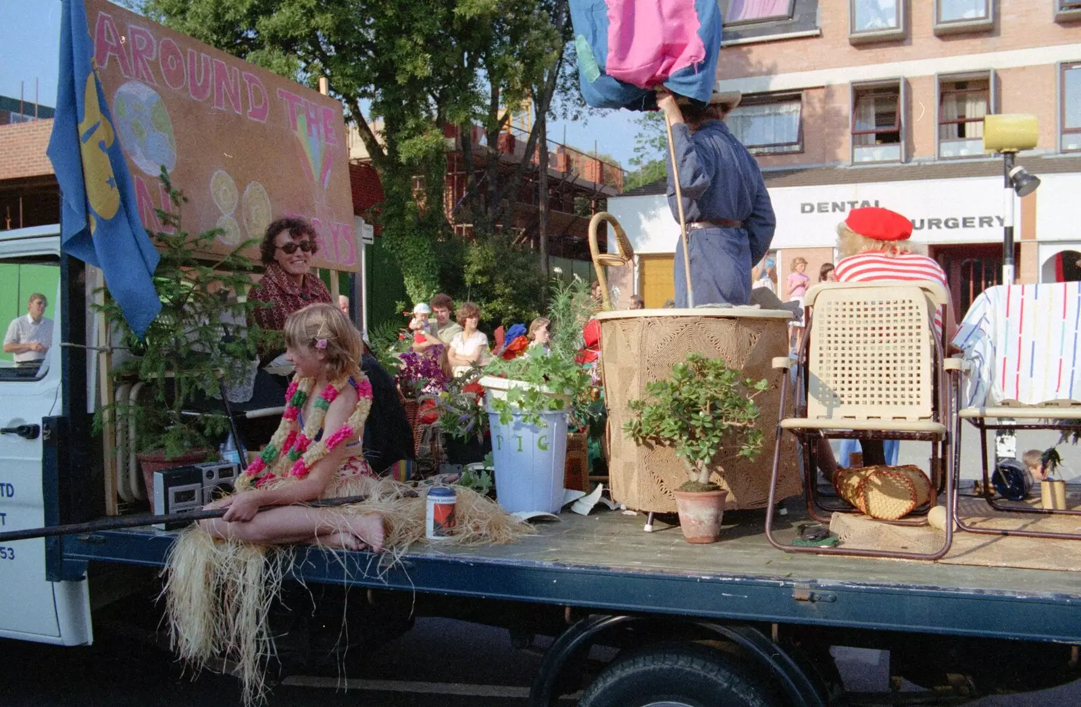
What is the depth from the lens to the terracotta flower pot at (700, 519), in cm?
324.8
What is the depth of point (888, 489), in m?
3.559
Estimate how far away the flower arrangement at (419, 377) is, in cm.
513.3
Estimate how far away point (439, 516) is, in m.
3.246
